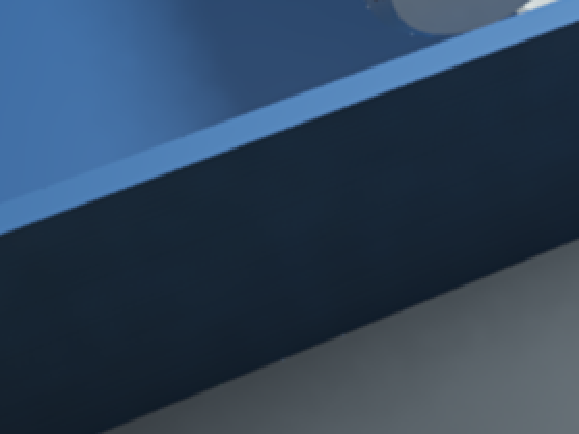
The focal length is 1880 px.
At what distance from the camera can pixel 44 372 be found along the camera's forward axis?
503mm

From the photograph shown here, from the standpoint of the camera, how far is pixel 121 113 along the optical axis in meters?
0.599

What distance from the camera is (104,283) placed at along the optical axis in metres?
0.478

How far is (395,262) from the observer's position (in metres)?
0.536

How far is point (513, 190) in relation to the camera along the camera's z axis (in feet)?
1.740

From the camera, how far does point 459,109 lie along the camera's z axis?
481 mm

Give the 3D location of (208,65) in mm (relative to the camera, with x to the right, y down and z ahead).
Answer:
(-26, -49, 608)

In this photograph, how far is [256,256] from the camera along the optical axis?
0.500m

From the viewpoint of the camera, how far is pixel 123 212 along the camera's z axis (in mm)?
455

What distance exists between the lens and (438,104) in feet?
1.558
